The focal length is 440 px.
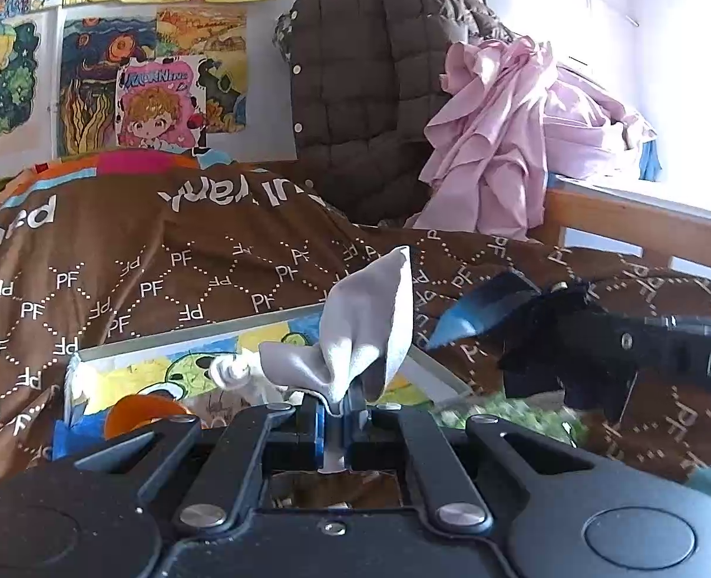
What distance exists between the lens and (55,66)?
0.820 meters

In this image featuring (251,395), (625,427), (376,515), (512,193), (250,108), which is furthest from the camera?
(250,108)

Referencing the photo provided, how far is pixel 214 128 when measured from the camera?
110.5 cm

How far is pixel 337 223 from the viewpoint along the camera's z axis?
70.5 cm

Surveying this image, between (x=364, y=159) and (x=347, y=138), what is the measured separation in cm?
8.1

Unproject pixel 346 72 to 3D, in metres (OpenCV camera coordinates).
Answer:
(-0.016, -0.460, 0.860)

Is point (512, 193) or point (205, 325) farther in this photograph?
point (512, 193)

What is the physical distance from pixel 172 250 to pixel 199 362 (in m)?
0.214

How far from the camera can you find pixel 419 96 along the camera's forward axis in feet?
2.549

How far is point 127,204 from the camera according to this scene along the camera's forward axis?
0.638m

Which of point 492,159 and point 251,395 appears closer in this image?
point 251,395

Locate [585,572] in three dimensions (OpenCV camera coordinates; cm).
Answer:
(3.1, 3.8, 4.4)

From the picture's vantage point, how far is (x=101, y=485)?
0.060m

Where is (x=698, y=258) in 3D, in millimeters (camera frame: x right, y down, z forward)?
(448, -37, 444)

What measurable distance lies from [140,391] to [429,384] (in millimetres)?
306

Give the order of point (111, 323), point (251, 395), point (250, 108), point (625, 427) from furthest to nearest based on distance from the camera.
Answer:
point (250, 108) → point (111, 323) → point (625, 427) → point (251, 395)

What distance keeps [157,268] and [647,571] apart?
628 mm

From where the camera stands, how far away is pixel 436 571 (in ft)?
0.161

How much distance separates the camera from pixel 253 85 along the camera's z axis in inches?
44.30

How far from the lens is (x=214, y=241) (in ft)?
2.079

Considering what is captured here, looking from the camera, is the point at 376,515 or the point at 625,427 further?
the point at 625,427

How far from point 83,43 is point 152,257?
758mm

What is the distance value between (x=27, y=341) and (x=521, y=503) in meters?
0.533
